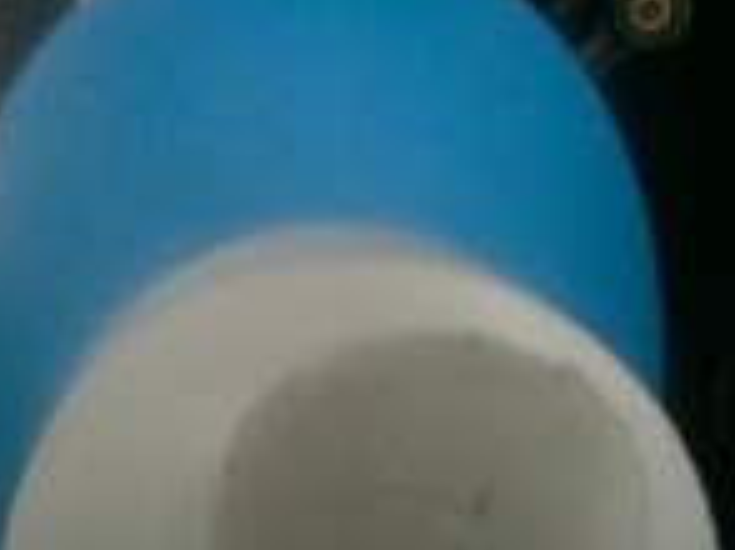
(1) How much distance separates the camera from point (697, 172)? (in mm) Roughly is fine. Answer in a sentence.
Solution: It's 466 mm away.
(2) What is the distance between point (697, 172) and point (102, 52), measured point to point? (in mm) Roughly is fine. Tell me briefly.
Solution: 413 mm
(3) Please report the distance between the lens and point (657, 17). (in mm) Roughly is fine. Tell me briefly.
Solution: 130 mm or so.
(4) Depth estimate for point (417, 102), please. (in mm) Roughly is fine. Tell me briefly.
Solution: Approximately 68 mm.
(5) camera to point (457, 52) distance pls
(in mm) Roughly is fine. Tell me briefly.
Solution: Around 71 mm.
(6) What's the 3D distance point (417, 102) to point (657, 17)? (in mm) Roughly is fine. Answer in a sentence.
Solution: I get 71 mm.
(7) How far away from the viewer does point (427, 32) sit? (in mm) Roughly is fine. Answer in a sentence.
Solution: Its depth is about 71 mm.
(8) Estimate the distance between the camera and point (102, 52). (in mm) Roughly is fine. Tell me briefly.
Solution: Roughly 82 mm.
